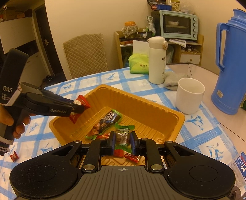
(1) Give me the range from the camera to the green-ended candy near column 122, row 136.
Solution: 13.3 cm
(2) The spot at pixel column 54, row 43 — depth?
Solution: 107.1 cm
(3) does the spot at pixel column 153, row 68 sit further than 80 cm away from the lens
Solution: nope
(4) Which lies at a shorter distance from the camera: the spot at pixel column 156, row 47 or the spot at pixel column 28, row 79?
Solution: the spot at pixel column 156, row 47
